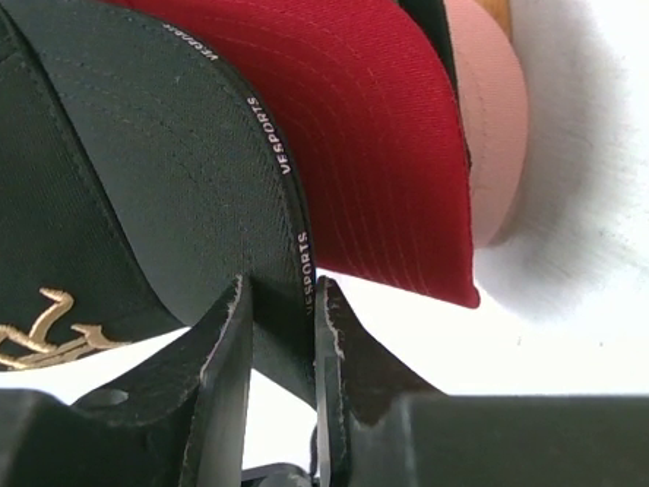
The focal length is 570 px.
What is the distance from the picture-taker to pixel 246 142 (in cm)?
13.9

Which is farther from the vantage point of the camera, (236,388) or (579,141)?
(579,141)

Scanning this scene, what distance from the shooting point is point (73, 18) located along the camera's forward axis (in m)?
0.155

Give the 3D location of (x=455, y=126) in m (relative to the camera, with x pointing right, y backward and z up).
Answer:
(0.033, -0.145, 0.030)

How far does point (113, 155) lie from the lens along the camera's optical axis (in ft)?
0.543

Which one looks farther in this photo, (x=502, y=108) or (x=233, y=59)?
(x=502, y=108)

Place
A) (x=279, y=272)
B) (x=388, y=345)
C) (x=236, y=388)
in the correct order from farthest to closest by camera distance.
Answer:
(x=388, y=345) > (x=279, y=272) > (x=236, y=388)

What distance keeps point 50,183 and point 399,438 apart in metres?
0.170

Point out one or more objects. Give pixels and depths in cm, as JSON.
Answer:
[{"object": "pink brim", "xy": [494, 117], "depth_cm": 19.4}, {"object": "gold emblem", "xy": [38, 340], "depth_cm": 19.9}, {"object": "red hat", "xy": [341, 88], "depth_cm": 15.2}]

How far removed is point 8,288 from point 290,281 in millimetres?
111

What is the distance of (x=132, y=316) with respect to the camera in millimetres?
192

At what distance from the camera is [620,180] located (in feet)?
0.497

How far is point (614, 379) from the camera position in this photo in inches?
6.65

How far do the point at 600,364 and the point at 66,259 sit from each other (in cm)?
17.2

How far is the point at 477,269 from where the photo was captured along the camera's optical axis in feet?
0.865

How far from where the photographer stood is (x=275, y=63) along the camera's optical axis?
0.509 ft

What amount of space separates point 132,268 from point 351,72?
0.306ft

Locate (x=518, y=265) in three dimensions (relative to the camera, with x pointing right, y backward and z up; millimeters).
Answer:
(74, -220, -8)
